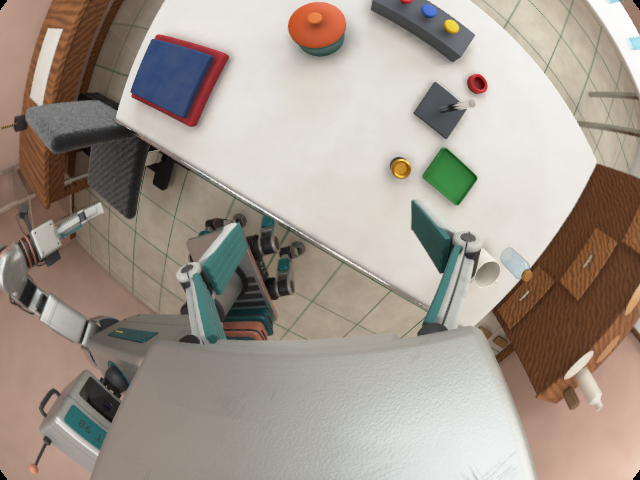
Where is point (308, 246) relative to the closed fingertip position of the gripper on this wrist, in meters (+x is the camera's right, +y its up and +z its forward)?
(-0.076, -0.050, 1.318)

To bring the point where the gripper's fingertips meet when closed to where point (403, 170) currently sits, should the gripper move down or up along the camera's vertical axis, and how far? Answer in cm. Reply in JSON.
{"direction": "up", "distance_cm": 15.8}

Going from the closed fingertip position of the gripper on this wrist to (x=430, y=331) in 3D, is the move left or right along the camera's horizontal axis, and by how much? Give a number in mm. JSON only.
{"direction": "right", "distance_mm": 25}

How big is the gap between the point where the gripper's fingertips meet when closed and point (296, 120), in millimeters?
454

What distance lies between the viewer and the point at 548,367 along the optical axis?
0.81 m

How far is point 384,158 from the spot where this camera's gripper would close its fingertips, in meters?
0.44

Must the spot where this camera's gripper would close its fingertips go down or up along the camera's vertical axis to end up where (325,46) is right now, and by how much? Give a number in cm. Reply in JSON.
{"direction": "up", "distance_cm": 39.3}

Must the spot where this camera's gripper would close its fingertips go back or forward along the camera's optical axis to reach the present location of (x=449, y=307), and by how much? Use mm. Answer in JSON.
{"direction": "back", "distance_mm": 93}

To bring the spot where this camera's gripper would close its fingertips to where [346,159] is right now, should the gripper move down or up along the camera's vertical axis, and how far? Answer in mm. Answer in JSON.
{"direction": "up", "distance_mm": 186}

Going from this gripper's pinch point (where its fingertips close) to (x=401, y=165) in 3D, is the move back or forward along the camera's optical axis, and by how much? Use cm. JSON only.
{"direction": "forward", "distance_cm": 35.4}

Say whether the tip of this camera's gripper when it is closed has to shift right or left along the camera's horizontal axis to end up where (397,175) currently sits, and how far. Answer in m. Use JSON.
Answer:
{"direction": "right", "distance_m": 0.179}

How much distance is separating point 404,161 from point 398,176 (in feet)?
0.13

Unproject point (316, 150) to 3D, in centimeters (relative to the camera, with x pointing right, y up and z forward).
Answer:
(-0.9, 21.8, 55.1)

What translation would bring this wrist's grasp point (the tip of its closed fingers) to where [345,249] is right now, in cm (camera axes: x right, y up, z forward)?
(6.7, -3.5, 48.2)

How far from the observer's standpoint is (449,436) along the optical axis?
0.03 metres

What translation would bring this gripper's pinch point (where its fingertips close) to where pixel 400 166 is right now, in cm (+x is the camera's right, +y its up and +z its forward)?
(18.9, 16.7, 35.5)

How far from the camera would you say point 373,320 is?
5.542 ft

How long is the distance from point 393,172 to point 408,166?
0.129 feet

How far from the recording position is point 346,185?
57.9cm

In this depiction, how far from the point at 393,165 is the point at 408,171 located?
3.9cm
